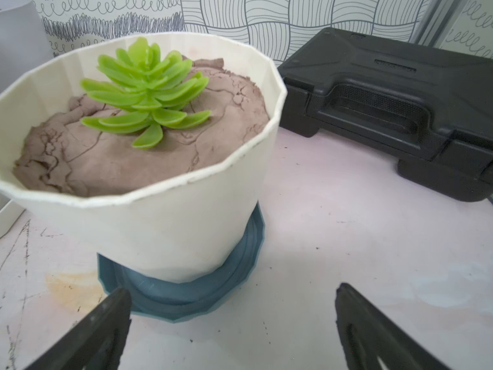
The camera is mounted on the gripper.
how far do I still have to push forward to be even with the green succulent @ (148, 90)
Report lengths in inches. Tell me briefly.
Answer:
Looks like 2.0 inches.
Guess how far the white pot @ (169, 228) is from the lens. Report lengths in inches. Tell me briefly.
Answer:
3.2 inches or so.
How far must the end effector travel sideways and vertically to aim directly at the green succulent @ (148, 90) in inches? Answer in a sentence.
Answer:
Jog 1.7 inches to the left and 2.9 inches up.
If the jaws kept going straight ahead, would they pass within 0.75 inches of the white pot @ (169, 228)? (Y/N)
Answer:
N
